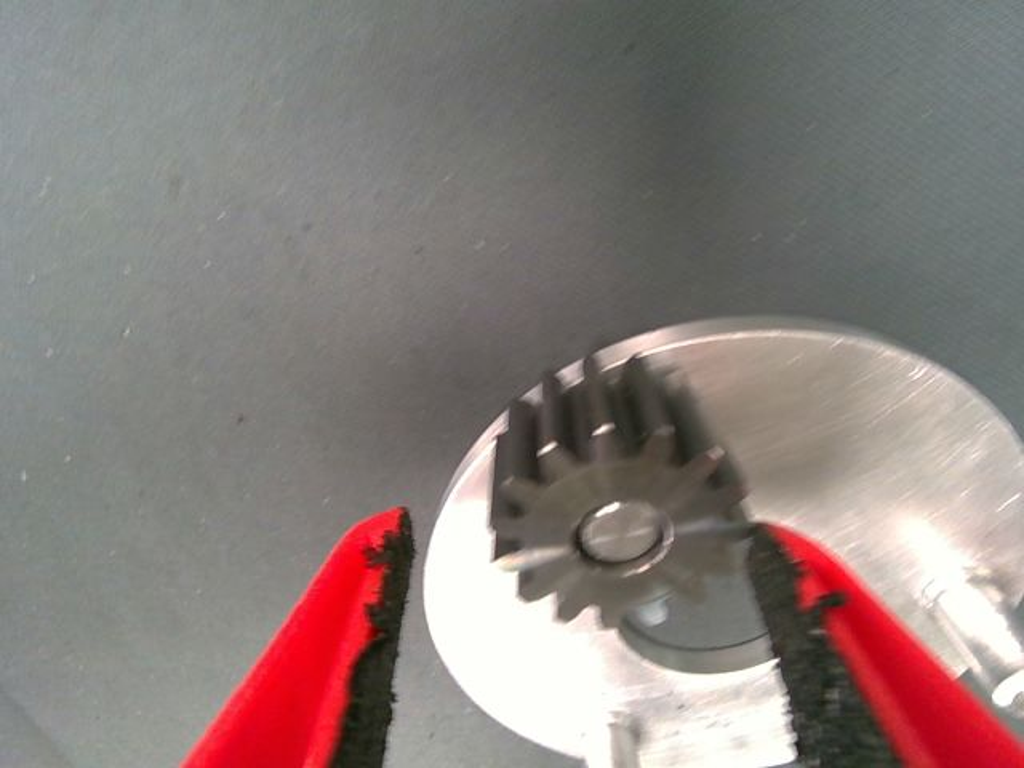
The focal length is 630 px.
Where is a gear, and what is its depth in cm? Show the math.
Position in the image: (616, 496)
Opposite edges: (495, 530), (722, 449)
Size in the image = √((722 − 495)² + (530 − 449)²) = 241 px
Real size ≈ 3.7 cm
Distance = focal length × real size / size in the image = 630 × 3.7 / 241 = 9.7 cm
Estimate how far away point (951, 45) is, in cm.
9.7
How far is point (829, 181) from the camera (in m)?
0.11
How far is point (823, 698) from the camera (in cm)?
7.0
